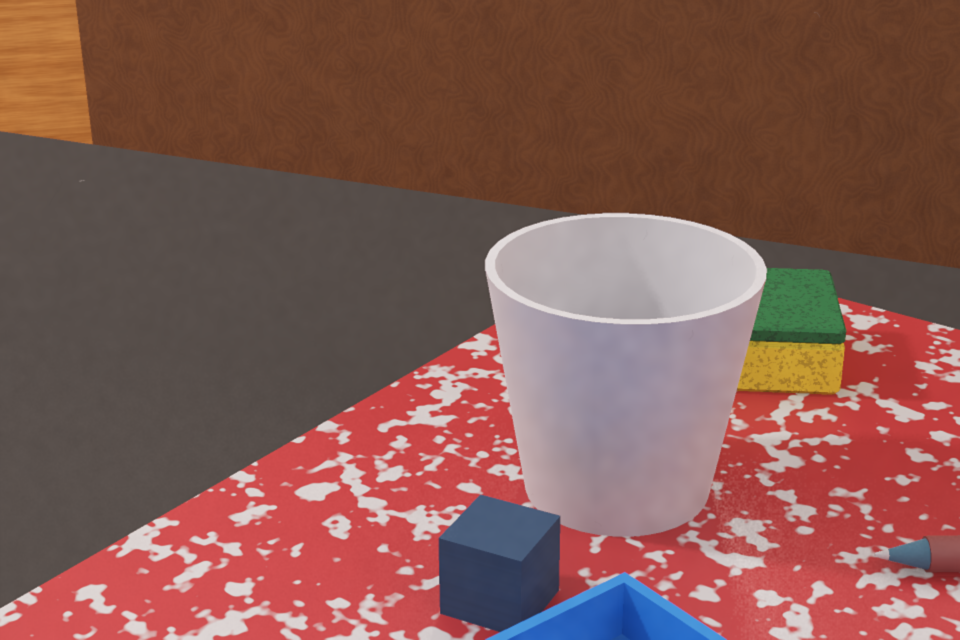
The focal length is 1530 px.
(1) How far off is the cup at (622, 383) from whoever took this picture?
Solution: I'd estimate 45.1 cm.
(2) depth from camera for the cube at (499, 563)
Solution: Maybe 43.1 cm.
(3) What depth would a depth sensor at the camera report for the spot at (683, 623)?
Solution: Looks like 41.1 cm.
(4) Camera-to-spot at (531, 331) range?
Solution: Looks like 45.6 cm.
